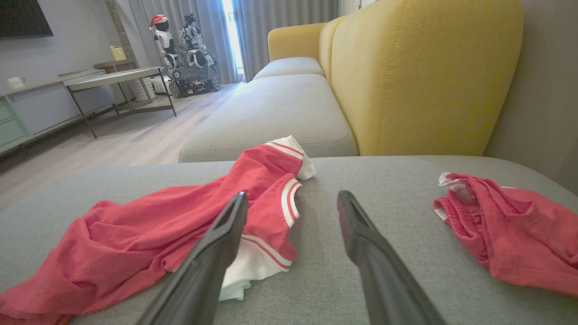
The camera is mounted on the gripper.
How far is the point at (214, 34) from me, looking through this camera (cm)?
328
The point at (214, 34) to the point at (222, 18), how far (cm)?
24
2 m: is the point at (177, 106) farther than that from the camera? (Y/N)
Y.
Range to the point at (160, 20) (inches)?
118
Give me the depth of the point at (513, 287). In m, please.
0.20
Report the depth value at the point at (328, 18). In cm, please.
314
